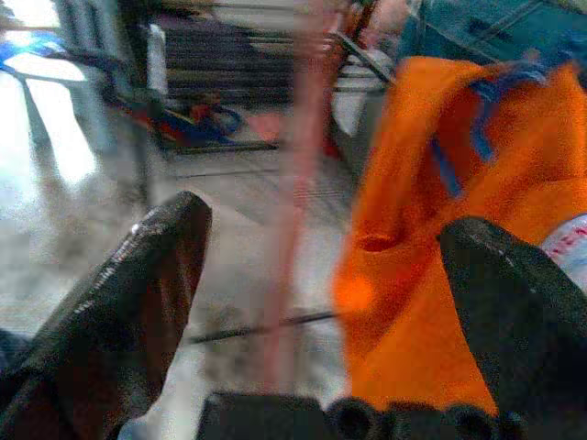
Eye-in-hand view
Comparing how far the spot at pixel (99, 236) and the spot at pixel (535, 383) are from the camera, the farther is the spot at pixel (99, 236).
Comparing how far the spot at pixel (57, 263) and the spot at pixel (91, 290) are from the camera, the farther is the spot at pixel (57, 263).
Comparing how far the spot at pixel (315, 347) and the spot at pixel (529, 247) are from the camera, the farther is the spot at pixel (315, 347).
